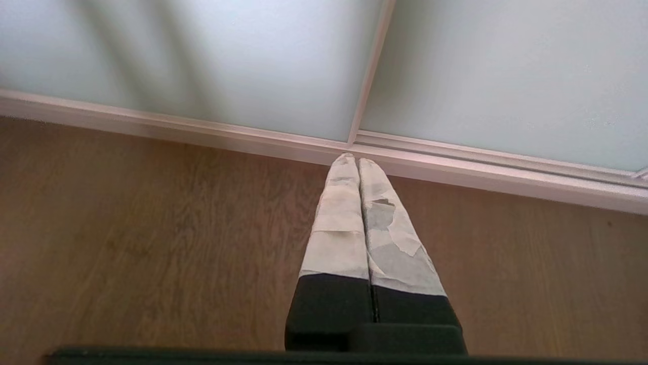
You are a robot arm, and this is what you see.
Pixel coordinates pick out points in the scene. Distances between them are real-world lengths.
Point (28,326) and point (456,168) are 36.1 in apart.
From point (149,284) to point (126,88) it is 16.0 in.
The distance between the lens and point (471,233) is 30.5 in.
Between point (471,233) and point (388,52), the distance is 19.4 in.
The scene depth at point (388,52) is 19.5 in.
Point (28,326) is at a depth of 24.0 in.
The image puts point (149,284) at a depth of 26.0 in.
